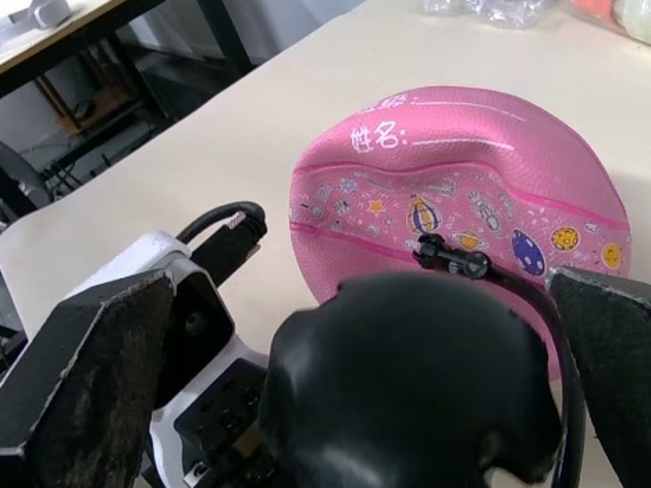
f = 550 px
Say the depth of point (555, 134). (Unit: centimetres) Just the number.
25.0

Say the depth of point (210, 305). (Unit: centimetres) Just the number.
19.1

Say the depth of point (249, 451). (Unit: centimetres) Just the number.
17.7

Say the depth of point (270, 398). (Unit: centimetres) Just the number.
7.7

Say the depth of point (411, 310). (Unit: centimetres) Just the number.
7.9

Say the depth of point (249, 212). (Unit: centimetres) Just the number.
21.1

